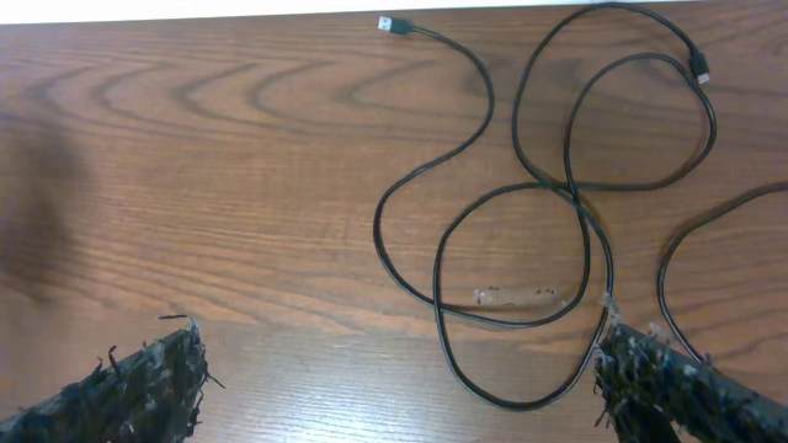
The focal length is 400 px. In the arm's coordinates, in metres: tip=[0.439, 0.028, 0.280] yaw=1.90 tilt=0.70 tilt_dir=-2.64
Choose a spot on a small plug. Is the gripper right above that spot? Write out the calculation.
Small plug: at (392, 25)
Spot straight below the gripper: (435, 334)
Error right in the picture ≈ -0.037 m
Error up in the picture ≈ 0.316 m
Picture right, in the arm's axes = (cos(yaw), sin(yaw)) = (cos(1.90), sin(1.90)) = (-0.323, 0.946)
Picture up, in the arm's axes = (-sin(yaw), cos(yaw)) = (-0.946, -0.323)
Move = error right × picture right + error up × picture up = -0.037 × (-0.323, 0.946) + 0.316 × (-0.946, -0.323) = (-0.287, -0.137) m
New position = tip + move = (0.439, 0.028) + (-0.287, -0.137) = (0.152, -0.109) m
Length of the move = √((-0.287)² + (-0.137)²) = 0.318 m
Lined up (within 0.02 m)? 0.318 ≥ 0.02, so no
